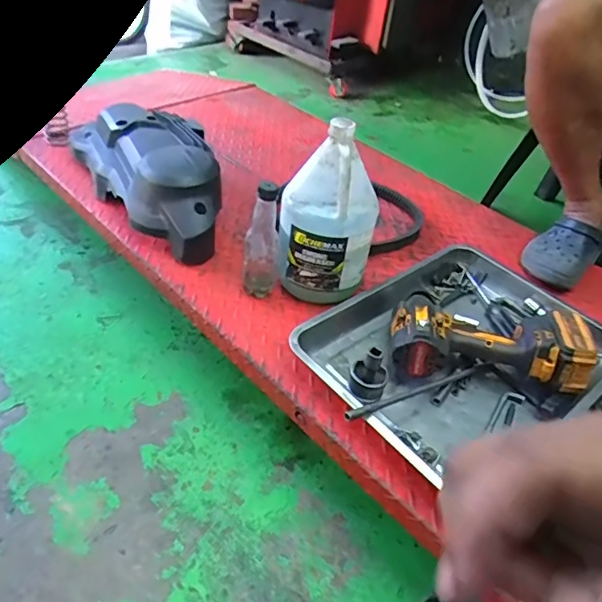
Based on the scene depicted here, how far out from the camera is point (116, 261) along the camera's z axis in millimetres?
1108

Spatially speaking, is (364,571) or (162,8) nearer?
(364,571)

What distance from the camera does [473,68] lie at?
6.193 feet

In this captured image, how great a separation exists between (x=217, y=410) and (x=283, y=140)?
751 mm

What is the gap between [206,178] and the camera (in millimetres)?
929

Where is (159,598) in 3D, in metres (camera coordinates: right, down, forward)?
(-0.181, 0.379, 0.661)

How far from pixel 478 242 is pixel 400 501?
631 millimetres

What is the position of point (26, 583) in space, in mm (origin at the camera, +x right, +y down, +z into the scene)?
(-347, 357, 656)

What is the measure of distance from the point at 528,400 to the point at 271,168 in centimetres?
76.7

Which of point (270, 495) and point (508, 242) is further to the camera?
point (508, 242)

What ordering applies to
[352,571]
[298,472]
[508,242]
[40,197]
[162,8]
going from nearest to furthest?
[352,571], [298,472], [508,242], [40,197], [162,8]

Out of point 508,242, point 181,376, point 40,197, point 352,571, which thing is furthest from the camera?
point 40,197

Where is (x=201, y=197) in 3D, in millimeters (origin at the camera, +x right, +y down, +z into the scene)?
(-176, -181, 912)

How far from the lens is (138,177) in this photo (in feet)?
3.006

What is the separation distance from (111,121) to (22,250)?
33.6 cm

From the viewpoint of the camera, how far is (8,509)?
28.39 inches

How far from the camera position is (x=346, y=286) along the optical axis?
840 millimetres

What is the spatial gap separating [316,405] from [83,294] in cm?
58.0

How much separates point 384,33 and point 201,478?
1.623 metres

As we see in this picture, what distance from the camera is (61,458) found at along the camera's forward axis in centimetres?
77.5

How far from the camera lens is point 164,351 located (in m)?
0.954

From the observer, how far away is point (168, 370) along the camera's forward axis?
922 mm

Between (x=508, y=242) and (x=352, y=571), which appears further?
(x=508, y=242)
